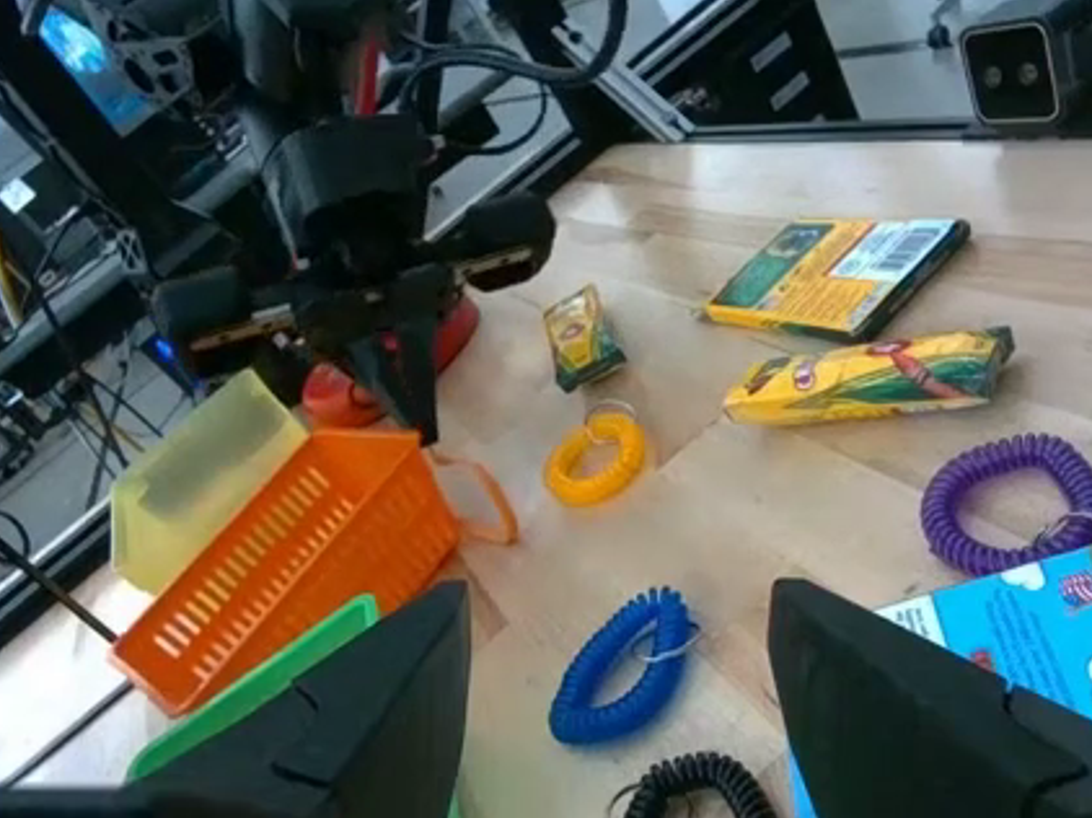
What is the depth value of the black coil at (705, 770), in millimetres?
Maybe 228 millimetres.
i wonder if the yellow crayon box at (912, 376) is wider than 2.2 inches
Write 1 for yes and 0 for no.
0
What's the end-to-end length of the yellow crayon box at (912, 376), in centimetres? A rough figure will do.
around 9 centimetres
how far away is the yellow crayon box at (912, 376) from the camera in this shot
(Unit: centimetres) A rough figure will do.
I'd estimate 28 centimetres.
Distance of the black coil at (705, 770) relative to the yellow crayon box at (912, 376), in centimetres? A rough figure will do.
Approximately 14 centimetres.
